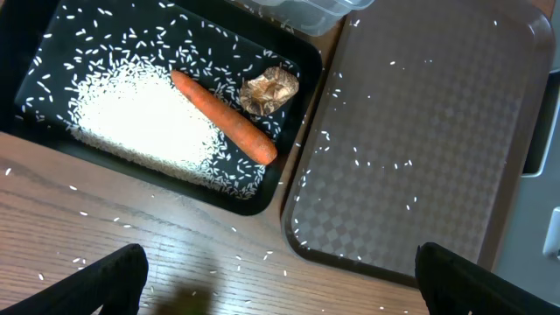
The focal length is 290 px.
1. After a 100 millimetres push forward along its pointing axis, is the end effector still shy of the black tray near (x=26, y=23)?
Yes
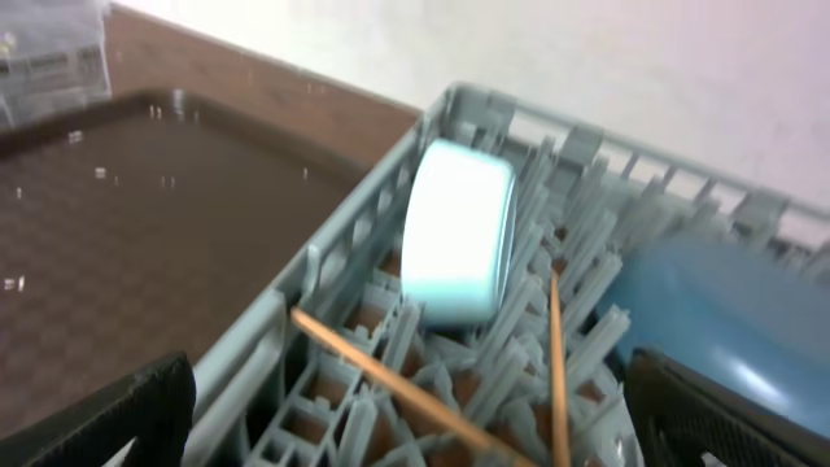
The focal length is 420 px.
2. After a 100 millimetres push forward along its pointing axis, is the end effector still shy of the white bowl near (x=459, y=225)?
Yes
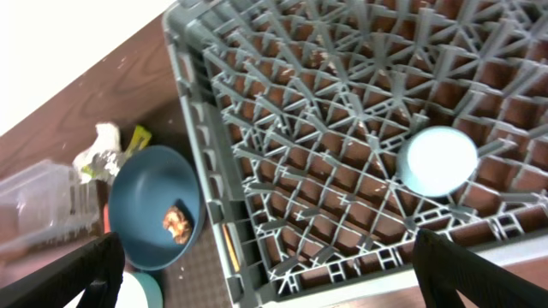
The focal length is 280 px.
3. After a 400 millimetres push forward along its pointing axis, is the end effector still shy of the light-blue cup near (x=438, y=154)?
No
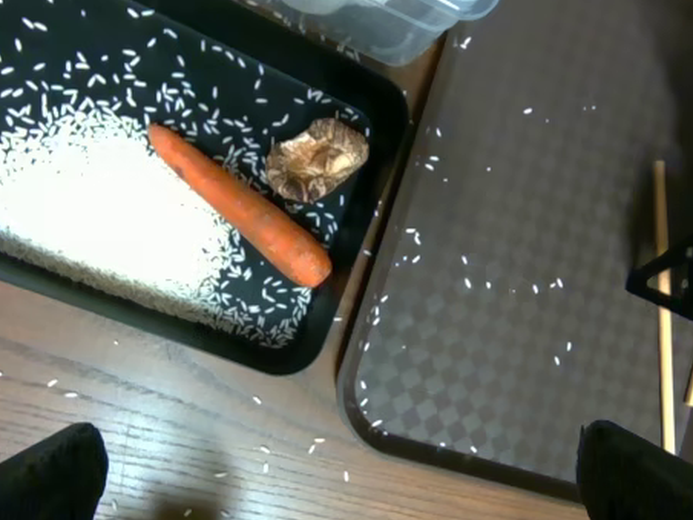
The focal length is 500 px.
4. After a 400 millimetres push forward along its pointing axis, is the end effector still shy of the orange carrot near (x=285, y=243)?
No
